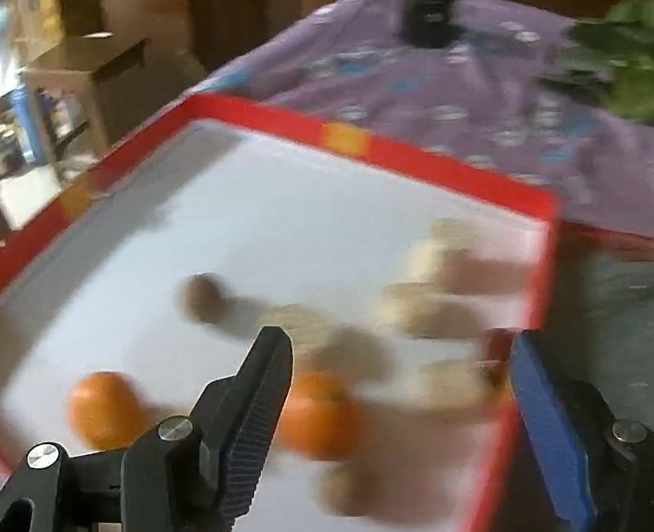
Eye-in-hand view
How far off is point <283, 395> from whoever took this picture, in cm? 11.0 cm
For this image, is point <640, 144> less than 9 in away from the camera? No
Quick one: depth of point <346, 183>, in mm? 294 mm
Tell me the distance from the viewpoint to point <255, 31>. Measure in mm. 1406 mm
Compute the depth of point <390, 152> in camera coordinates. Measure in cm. 28.8 cm
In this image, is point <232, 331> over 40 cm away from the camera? No
